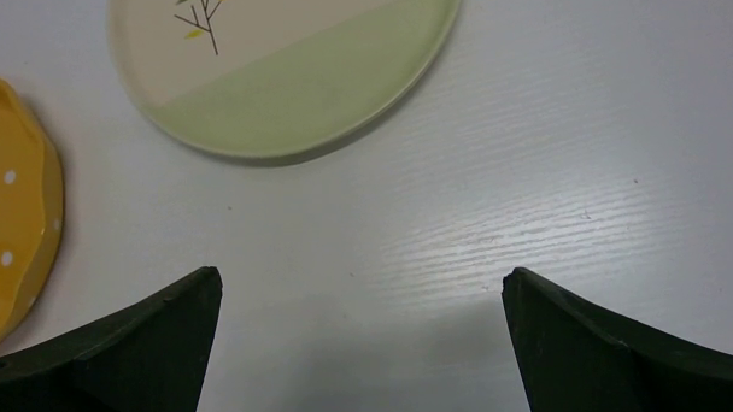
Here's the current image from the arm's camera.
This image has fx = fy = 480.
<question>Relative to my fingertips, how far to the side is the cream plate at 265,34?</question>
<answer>53 mm to the left, roughly.</answer>
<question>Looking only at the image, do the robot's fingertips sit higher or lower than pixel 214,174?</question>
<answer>The robot's fingertips are lower in the image.</answer>
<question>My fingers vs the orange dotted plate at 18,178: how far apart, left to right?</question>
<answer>Estimate: 203 mm to the left.</answer>
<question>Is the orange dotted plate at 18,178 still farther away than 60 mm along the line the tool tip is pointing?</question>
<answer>Yes</answer>
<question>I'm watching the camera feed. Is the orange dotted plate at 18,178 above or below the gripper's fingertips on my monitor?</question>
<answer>In the frame, the orange dotted plate at 18,178 is above the gripper's fingertips.</answer>
